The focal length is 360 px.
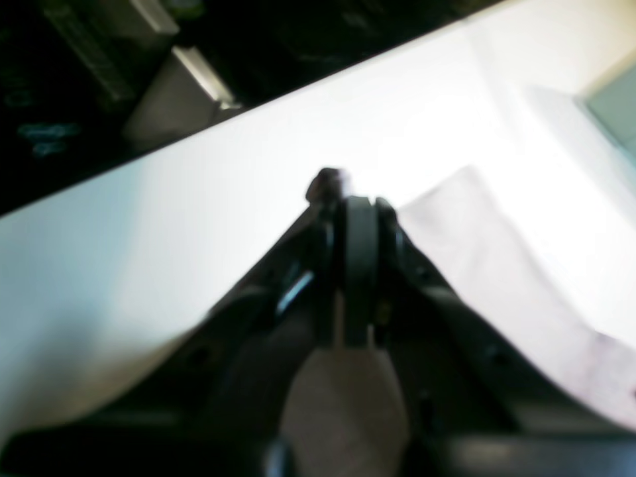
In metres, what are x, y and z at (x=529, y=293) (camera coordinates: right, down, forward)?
(0.219, 0.057, 0.354)

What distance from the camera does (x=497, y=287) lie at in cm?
34.2

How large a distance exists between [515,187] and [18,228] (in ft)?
1.508

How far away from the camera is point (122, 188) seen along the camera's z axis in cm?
25.7

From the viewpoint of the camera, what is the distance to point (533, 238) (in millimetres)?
391

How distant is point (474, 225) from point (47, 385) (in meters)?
0.359

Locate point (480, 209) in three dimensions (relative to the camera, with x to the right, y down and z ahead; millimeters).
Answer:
(177, -32, 378)

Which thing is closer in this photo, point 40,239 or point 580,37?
point 40,239

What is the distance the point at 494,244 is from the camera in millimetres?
364

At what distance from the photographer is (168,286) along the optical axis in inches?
9.58

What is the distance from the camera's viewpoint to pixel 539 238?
0.395 m

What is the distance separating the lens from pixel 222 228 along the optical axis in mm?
271

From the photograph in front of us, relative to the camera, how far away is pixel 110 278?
234 mm

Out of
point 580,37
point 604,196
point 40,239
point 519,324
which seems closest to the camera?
point 40,239

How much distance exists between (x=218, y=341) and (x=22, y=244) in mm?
223

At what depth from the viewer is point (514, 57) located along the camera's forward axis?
1.774 ft

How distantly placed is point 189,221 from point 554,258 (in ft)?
1.267

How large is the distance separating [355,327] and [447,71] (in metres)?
0.466

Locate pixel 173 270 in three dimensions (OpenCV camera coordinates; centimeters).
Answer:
(-9.5, 2.2, 24.8)

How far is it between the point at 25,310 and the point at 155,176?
112 mm

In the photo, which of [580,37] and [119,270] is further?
[580,37]

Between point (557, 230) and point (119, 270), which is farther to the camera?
point (557, 230)

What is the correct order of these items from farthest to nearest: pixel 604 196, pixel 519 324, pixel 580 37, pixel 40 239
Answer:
pixel 580 37 > pixel 604 196 > pixel 519 324 > pixel 40 239
